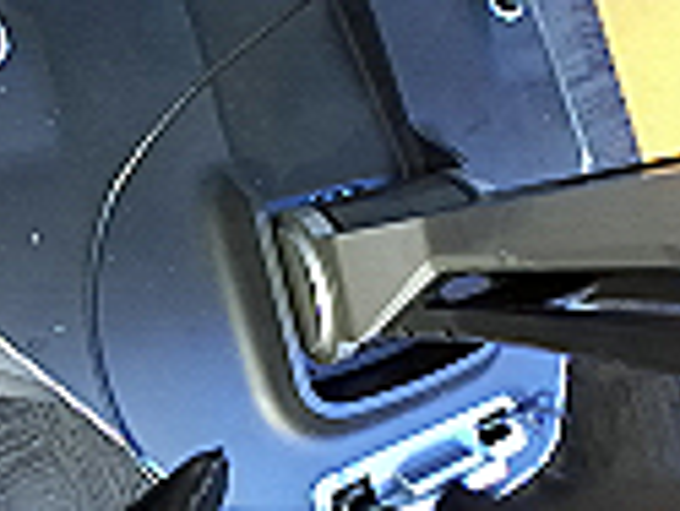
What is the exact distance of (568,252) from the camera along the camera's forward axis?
219 mm

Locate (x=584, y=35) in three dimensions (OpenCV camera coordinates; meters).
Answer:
(0.507, -0.460, 1.089)

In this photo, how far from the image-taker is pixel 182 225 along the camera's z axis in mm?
390

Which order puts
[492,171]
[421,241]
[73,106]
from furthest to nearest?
[492,171] → [73,106] → [421,241]

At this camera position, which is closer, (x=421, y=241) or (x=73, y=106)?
(x=421, y=241)

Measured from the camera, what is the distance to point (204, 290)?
1.267 feet

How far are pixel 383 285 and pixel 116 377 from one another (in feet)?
0.693

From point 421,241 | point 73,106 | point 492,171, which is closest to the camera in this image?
point 421,241

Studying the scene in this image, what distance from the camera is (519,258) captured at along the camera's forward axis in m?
0.236

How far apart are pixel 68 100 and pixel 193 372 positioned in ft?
0.782

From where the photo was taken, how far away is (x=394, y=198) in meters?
0.388

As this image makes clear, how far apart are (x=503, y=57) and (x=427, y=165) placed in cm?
18.7

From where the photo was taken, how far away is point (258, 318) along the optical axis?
39.0cm

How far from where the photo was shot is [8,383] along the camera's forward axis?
0.357 meters

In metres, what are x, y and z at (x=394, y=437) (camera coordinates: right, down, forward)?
(0.047, 0.162, 0.434)

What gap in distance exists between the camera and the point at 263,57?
1.622ft

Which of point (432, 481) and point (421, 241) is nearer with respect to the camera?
point (421, 241)

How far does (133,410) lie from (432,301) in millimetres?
233

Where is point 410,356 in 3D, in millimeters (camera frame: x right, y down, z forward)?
(66, 96, 471)

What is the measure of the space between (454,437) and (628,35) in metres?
1.037

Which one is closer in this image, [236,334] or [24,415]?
[236,334]

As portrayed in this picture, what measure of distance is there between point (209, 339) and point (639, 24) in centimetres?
118.7

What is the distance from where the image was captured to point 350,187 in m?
0.492
